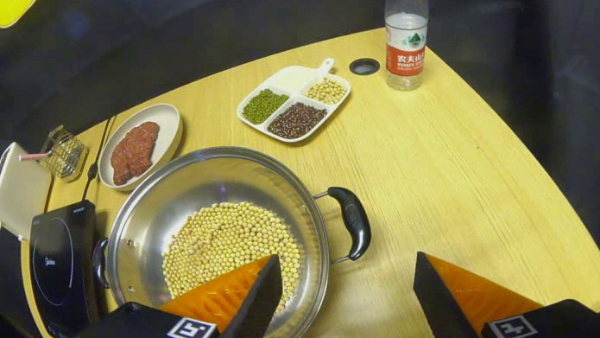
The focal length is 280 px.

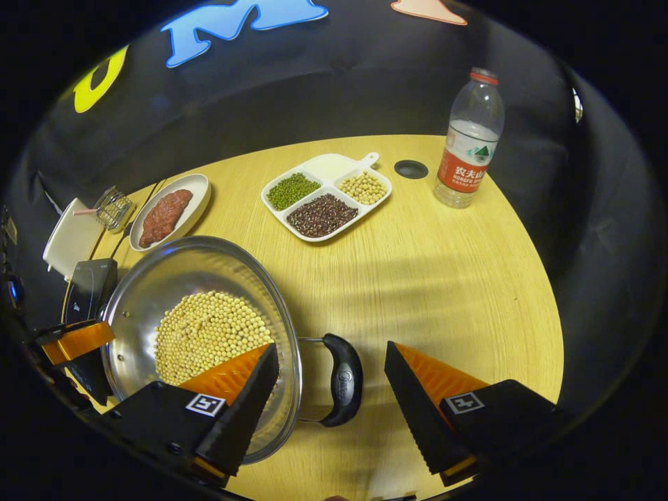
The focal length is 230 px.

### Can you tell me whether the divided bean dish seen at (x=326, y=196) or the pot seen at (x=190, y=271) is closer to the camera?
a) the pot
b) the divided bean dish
a

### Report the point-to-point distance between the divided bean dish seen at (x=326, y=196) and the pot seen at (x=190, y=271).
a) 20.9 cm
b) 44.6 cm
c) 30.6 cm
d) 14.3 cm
a

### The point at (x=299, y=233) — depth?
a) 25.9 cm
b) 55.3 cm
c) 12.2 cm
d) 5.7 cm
a

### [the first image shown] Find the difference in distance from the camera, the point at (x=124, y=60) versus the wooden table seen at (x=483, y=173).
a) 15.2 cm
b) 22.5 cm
b

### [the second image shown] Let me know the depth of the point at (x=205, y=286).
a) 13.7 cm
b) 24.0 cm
b

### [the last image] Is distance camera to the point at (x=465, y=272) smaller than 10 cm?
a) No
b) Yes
a

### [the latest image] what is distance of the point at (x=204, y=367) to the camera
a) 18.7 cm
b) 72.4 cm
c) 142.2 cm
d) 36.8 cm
a

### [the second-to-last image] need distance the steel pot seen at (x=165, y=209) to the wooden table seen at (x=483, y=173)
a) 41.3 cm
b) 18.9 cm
a

